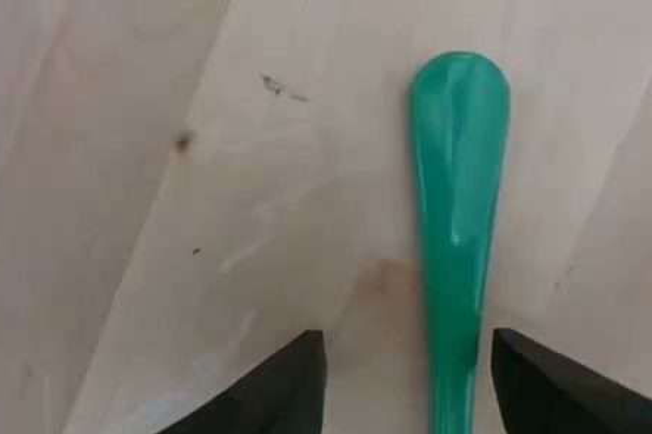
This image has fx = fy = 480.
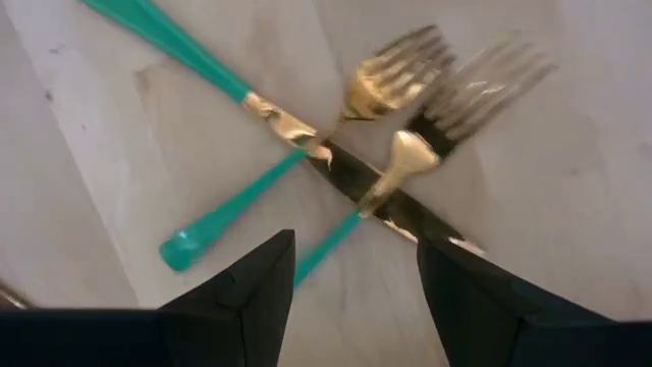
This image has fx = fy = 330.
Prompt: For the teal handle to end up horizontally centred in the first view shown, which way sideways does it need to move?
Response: Left.

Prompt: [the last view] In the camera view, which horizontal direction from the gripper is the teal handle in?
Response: Left.

